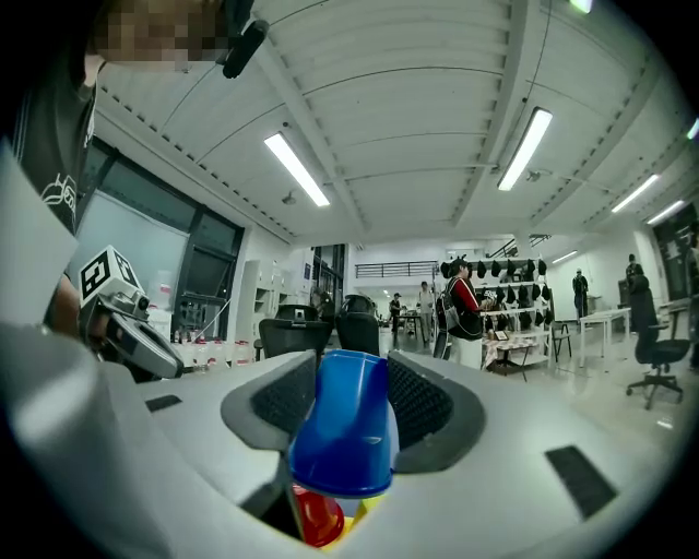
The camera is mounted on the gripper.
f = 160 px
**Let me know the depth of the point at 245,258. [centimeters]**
Estimated at 276.3 cm.

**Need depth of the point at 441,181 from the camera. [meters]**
Approximately 2.134 m.

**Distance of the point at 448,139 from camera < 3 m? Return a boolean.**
true

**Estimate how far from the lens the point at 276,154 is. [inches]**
I'd say 55.0 in.

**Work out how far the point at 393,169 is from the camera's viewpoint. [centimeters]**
The camera is 202.6 cm from the point at 393,169.

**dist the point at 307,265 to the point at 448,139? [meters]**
Just about 4.153 m.

